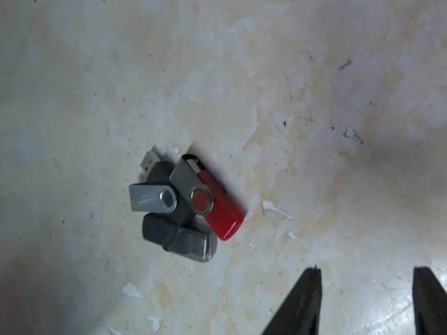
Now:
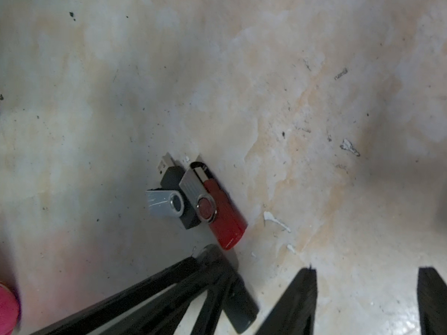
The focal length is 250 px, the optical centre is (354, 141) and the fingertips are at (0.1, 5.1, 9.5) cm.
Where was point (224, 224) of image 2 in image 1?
[221, 215]
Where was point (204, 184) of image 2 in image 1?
[198, 175]
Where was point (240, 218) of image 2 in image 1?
[238, 208]
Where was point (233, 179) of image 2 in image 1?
[229, 170]
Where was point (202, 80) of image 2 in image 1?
[195, 69]
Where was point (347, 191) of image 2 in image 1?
[350, 177]
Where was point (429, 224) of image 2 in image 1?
[428, 203]
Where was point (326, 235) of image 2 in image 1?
[329, 220]
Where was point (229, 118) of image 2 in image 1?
[225, 108]
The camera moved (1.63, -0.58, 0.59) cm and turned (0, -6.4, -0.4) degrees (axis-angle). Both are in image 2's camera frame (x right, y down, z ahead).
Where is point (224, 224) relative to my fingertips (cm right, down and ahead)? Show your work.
In image 1: (221, 215)
Lens distortion: small
With the camera's turn undone = (221, 215) rotated by (0, 6.4, 0.4) degrees = (254, 210)
Parallax in x = 254 - 224 = 30 px
Pixels from centre = 254 - 354 = -100 px
Depth = (focal length · move right - pixels from centre · move ahead) / parallax = (250 · 1.63 - (-100) · 0.59) / 30 = (407.5 - (-59)) / 30 = 466.5 / 30 = 15.6 cm
Right of the camera ≈ -8.2 cm
Down from the camera ≈ 4.9 cm
From the fingertips = (right, down, depth) - fingertips = (-8.2, 4.9, 15.6) - (0.1, 5.1, 9.5) = (-8.3, -0.2, 6.1) cm
Between the fingers? no
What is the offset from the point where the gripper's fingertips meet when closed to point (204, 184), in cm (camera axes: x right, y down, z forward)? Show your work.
In image 1: (198, 175)
Lens distortion: small
With the camera's turn undone = (198, 175) rotated by (0, 6.4, 0.4) degrees = (234, 172)
Parallax in x = 234 - 204 = 30 px
Pixels from centre = 234 - 354 = -120 px
Depth = (focal length · move right - pixels from centre · move ahead) / parallax = (250 · 1.63 - (-120) · 0.59) / 30 = (407.5 - (-70.8)) / 30 = 478.3 / 30 = 15.9 cm
Right of the camera ≈ -9.5 cm
Down from the camera ≈ 2.6 cm
From the fingertips = (right, down, depth) - fingertips = (-9.5, 2.6, 15.9) - (0.1, 5.1, 9.5) = (-9.6, -2.5, 6.4) cm
Between the fingers? no
